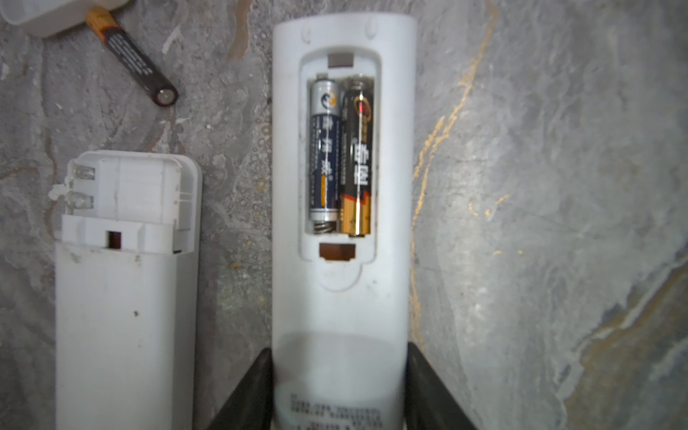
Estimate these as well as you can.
- the surface at (224,190) z distance from camera (centimeters): 10
- the surface at (232,224) camera range (centimeters): 10
- closer one (the surface at (219,271), the surface at (319,373)): surface at (319,373)
- measured depth of the surface at (190,241) (centimeters): 10
